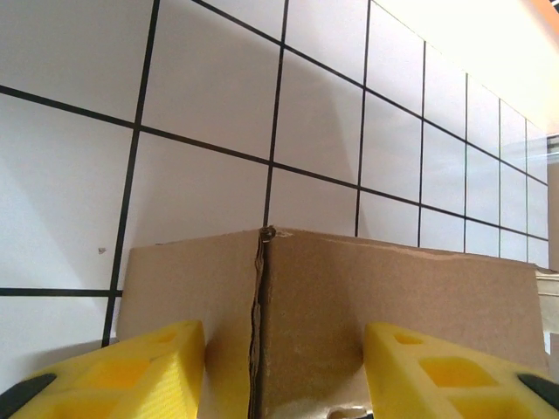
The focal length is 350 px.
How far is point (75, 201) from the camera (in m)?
0.189
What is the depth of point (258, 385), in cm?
7.6
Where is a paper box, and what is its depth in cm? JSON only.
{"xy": [393, 289], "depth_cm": 10.2}
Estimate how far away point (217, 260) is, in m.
0.105
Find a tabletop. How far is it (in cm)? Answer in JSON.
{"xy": [210, 97], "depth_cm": 24.1}
